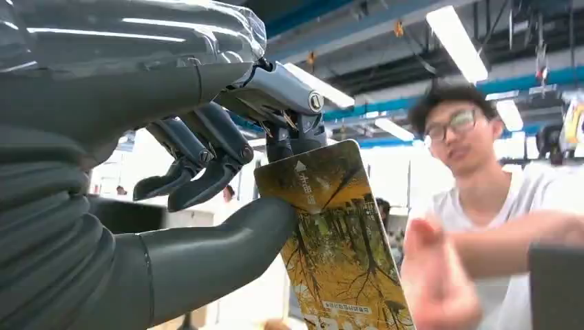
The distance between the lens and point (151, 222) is 41 inches.
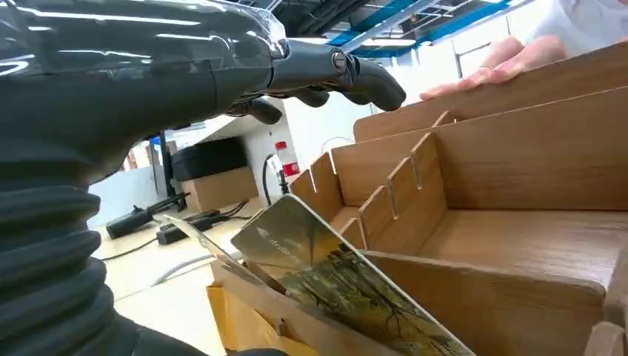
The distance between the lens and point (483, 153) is 7 inches.
